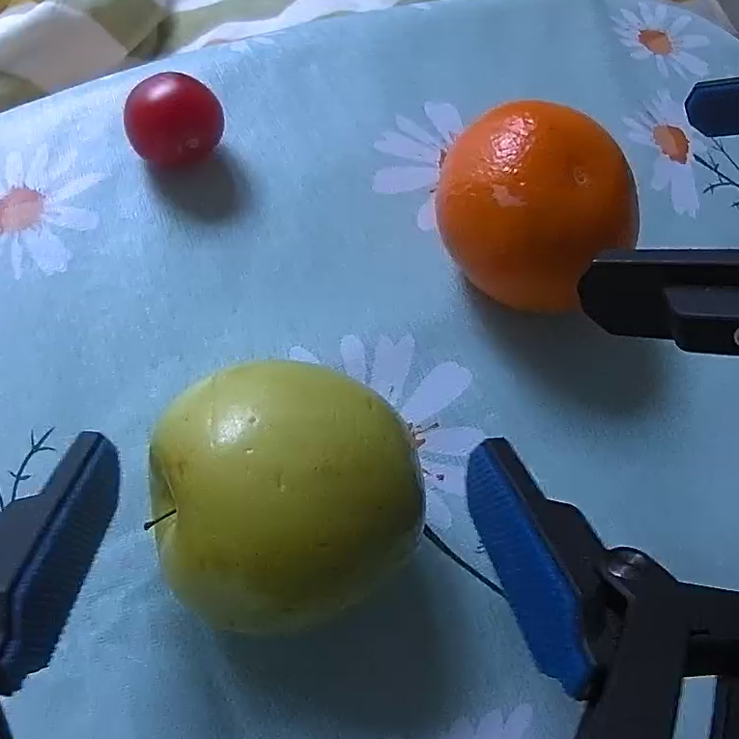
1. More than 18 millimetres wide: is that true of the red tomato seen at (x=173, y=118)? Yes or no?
yes
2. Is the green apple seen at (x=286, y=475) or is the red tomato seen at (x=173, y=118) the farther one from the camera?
red tomato
